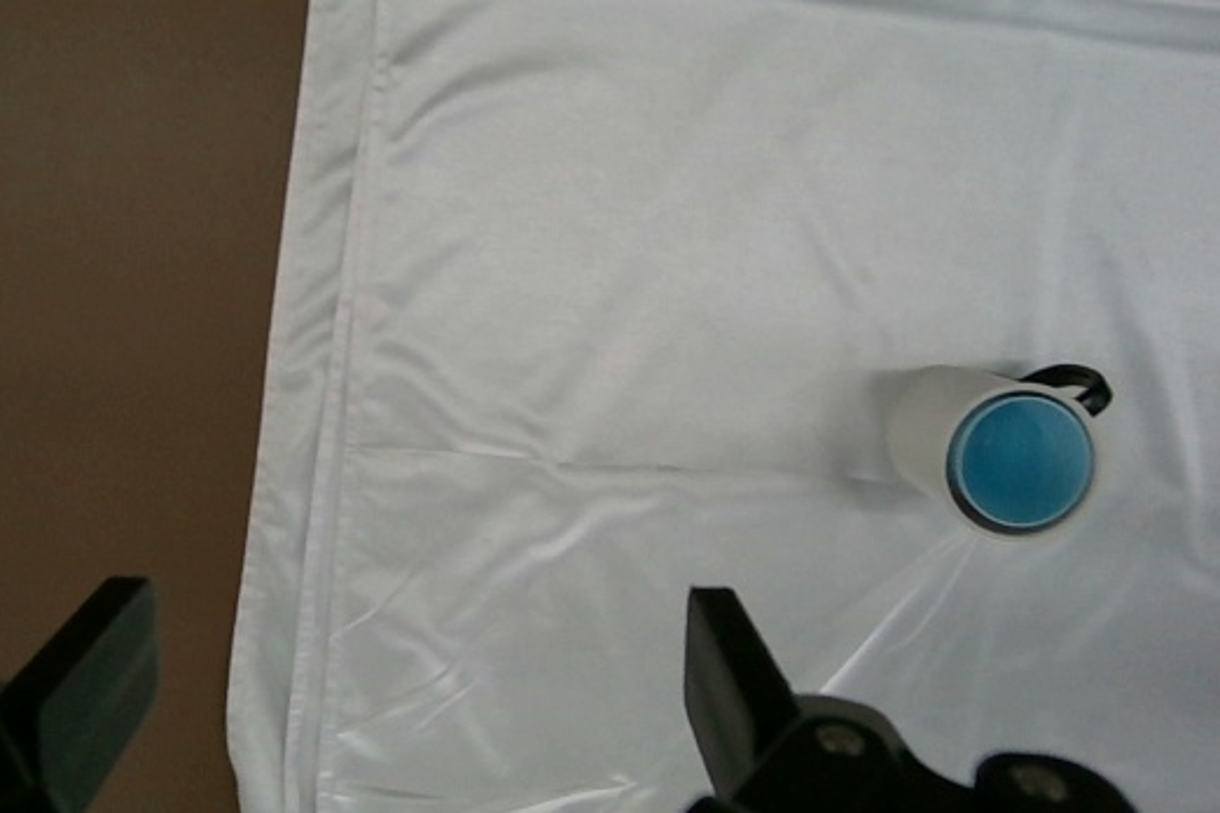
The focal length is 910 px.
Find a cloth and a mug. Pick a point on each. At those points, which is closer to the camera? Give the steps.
Cloth: at (650, 183), depth ≈ 59.5 cm
Mug: at (1003, 449), depth ≈ 52.6 cm
Comparison: 52.6 < 59.5
Answer: mug
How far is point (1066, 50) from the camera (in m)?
0.581
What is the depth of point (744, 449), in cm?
60.7
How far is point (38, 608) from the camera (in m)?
0.627
